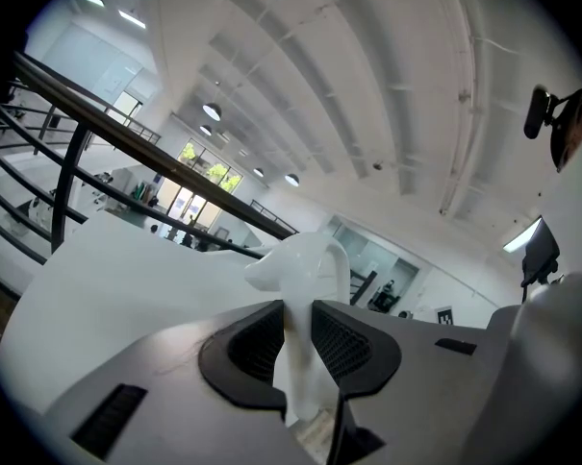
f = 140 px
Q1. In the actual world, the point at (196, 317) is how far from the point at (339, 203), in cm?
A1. Roughly 519.7 cm

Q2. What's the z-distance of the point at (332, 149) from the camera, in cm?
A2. Roughly 431.6 cm

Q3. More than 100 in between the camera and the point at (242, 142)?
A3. Yes

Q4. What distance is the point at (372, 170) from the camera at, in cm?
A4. Roughly 404.6 cm

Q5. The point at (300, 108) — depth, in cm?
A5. Roughly 331.1 cm

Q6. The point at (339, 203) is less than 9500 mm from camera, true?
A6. Yes

